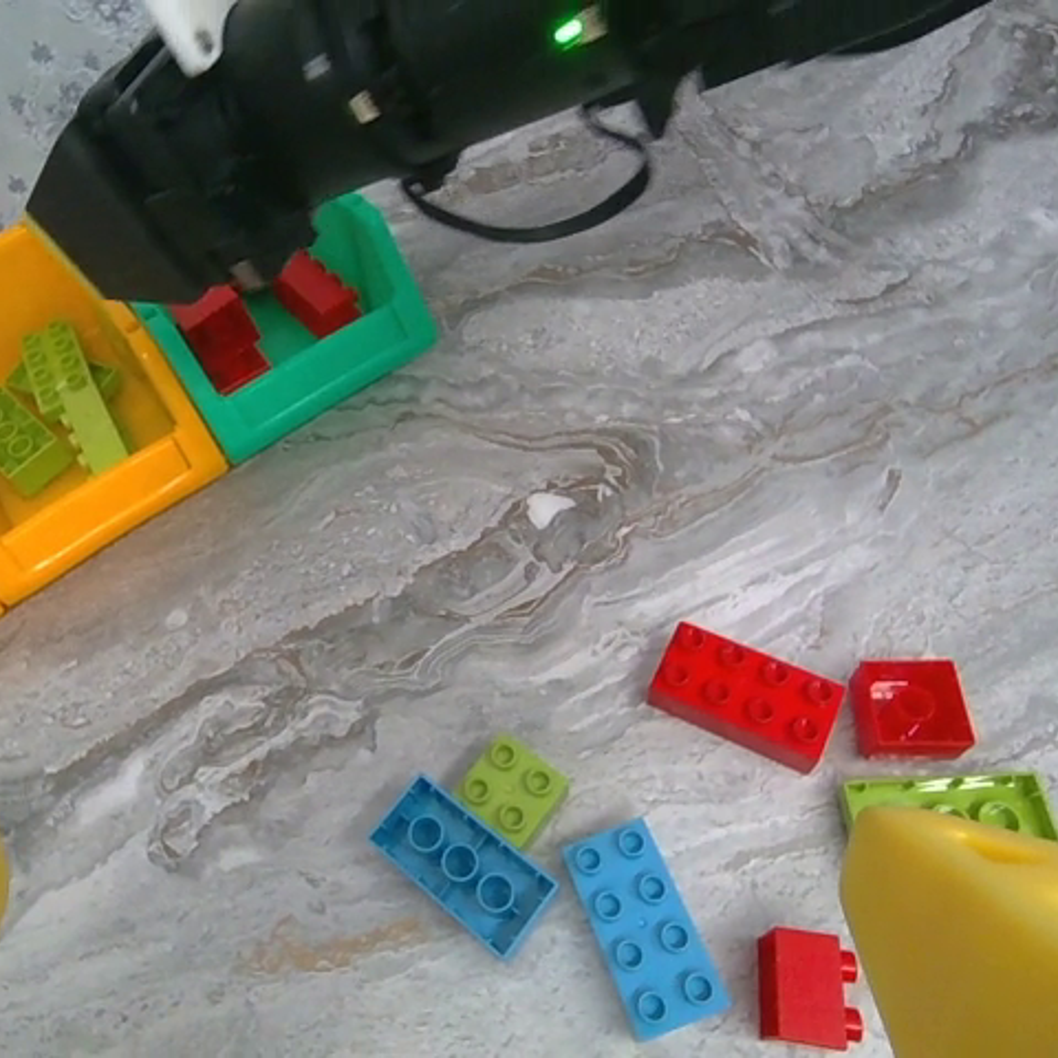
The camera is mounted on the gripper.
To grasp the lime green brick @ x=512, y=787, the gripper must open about 1.3 in.
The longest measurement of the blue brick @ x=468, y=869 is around 2.6 in.
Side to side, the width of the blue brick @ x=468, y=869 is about 1.2 in.
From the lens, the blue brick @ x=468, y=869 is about 12.2 in away.
